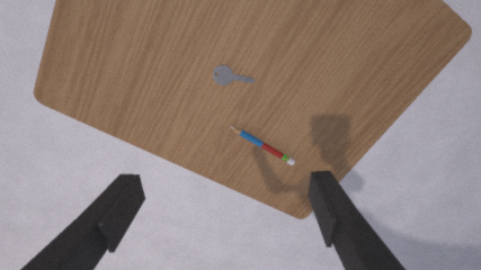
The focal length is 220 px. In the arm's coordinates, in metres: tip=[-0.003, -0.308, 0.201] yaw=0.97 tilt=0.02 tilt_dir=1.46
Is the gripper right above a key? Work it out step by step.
Key: at (228, 75)
Where the gripper would land: (236, 85)
Offset right in the image ≈ -0.010 m
Offset up in the image ≈ 0.013 m
Image right, in the arm's axes = (cos(yaw), sin(yaw)) = (cos(0.97), sin(0.97)) = (0.565, 0.825)
Image up, in the arm's axes = (-sin(yaw), cos(yaw)) = (-0.825, 0.565)
Move = offset right × image right + offset up × image up = -0.010 × (0.565, 0.825) + 0.013 × (-0.825, 0.565) = (-0.016, -0.001) m
Target = tip + move = (-0.003, -0.308) + (-0.016, -0.001) = (-0.019, -0.309) m
Distance to move = √((-0.016)² + (-0.001)²) = 0.016 m
Lined up (within 0.02 m)? 0.016 < 0.02, so yes
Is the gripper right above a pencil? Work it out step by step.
Pencil: at (264, 145)
Where the gripper would land: (236, 85)
Offset right in the image ≈ 0.035 m
Offset up in the image ≈ -0.081 m
Image right, in the arm's axes = (cos(yaw), sin(yaw)) = (cos(0.97), sin(0.97)) = (0.565, 0.825)
Image up, in the arm's axes = (-sin(yaw), cos(yaw)) = (-0.825, 0.565)
Move = offset right × image right + offset up × image up = 0.035 × (0.565, 0.825) + (-0.081) × (-0.825, 0.565) = (0.087, -0.017) m
Target = tip + move = (-0.003, -0.308) + (0.087, -0.017) = (0.084, -0.325) m
Distance to move = √(0.087² + (-0.017)²) = 0.089 m
Lined up (within 0.02 m)? 0.089 ≥ 0.02, so no
